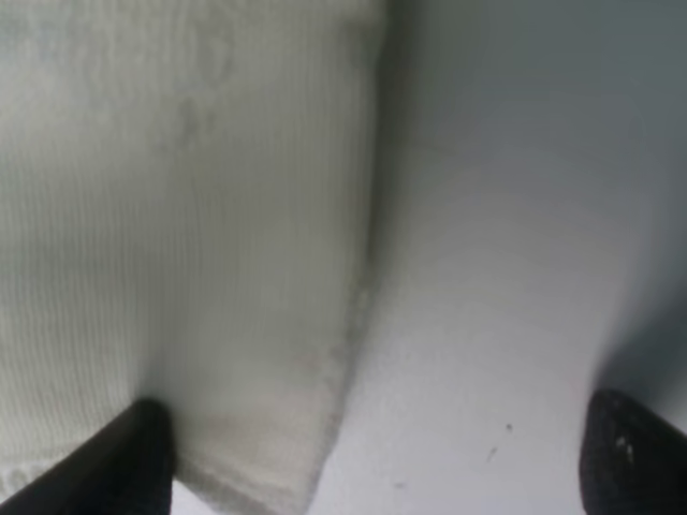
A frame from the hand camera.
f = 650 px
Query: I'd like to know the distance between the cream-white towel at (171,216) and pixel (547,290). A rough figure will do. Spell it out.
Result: Six centimetres
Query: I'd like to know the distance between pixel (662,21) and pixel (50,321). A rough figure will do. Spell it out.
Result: Eleven centimetres
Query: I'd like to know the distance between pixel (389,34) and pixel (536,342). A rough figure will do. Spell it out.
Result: Six centimetres
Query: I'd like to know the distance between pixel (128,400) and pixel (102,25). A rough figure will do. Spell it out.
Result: Six centimetres
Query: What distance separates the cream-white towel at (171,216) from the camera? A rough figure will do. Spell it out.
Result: Eleven centimetres
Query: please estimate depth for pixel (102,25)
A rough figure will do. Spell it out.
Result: Ten centimetres
